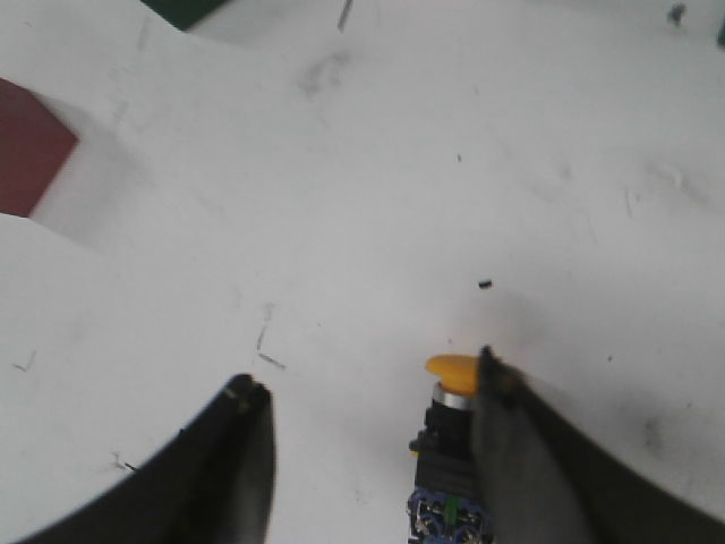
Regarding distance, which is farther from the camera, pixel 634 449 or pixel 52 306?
pixel 52 306

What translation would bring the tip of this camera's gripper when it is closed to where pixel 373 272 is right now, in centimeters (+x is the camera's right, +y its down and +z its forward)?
(0.4, -2.5, 16.3)

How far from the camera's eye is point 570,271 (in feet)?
0.827

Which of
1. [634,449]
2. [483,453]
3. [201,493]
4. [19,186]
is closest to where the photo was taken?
[201,493]

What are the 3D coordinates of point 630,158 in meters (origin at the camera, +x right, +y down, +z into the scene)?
(0.120, -0.045, 0.249)

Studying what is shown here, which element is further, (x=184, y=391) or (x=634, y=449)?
(x=184, y=391)

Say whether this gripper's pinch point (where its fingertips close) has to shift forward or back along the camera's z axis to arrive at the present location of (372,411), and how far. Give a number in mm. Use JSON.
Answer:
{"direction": "forward", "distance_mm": 156}

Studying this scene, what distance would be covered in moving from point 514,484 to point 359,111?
23.0 cm

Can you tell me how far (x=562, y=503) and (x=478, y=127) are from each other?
0.224 metres

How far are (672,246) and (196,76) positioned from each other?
26.0 cm

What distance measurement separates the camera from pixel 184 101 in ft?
1.054

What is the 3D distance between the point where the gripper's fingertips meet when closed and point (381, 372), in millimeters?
159

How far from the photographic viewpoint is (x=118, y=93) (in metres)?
0.334

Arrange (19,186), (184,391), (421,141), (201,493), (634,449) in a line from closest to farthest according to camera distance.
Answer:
(201,493) → (634,449) → (421,141) → (184,391) → (19,186)

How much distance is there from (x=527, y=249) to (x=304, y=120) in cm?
13.4

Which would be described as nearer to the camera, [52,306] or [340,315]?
[340,315]

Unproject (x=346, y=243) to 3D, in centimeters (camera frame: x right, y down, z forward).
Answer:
(-0.7, -0.8, 28.5)

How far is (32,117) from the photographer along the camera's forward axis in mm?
319

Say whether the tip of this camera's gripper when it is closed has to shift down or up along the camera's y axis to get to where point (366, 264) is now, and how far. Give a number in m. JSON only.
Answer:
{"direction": "up", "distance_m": 0.029}

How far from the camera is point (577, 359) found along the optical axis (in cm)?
24.8

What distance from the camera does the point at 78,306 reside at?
33.0 cm

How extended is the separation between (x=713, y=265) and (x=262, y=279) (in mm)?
209

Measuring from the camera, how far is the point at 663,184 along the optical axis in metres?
0.244

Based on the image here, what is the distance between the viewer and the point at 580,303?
250mm

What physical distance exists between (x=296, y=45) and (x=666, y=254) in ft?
0.689

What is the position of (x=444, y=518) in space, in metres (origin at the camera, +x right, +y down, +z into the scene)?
(0.036, 0.109, 0.236)

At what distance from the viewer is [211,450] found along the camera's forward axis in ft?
0.277
